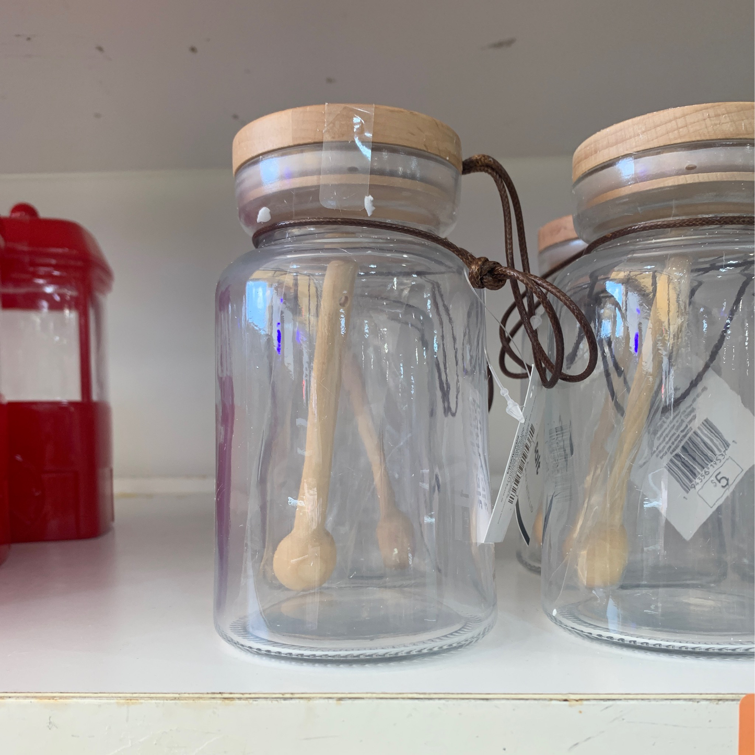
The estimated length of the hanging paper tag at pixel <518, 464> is 2.3 inches.
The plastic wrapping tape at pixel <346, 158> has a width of 0.6 inches.
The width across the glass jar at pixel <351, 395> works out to 3.6 inches.
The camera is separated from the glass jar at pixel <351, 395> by 14.1 inches.
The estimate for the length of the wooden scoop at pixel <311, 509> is 4.3 inches.
